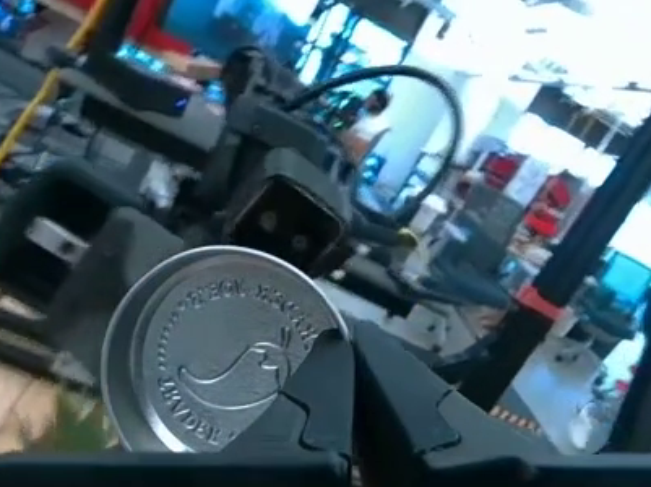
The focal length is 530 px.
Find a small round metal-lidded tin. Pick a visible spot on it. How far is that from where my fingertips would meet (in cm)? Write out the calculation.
Where the fingertips would meet: pixel (353, 350), depth ≈ 11.0 cm
Small round metal-lidded tin: pixel (223, 317), depth ≈ 10.8 cm
Forward = object depth − fingertip depth = 10.8 − 11.0 = -0.2 cm
Right of the fingertips ≈ -2.7 cm
Down from the fingertips ≈ -0.7 cm
Straight-line distance = √(forward² + right² + down²) = √((-0.2)² + (-2.7)² + (-0.7)²) = 2.8 cm
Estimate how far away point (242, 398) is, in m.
0.11
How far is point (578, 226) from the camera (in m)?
0.54
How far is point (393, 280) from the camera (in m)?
0.97
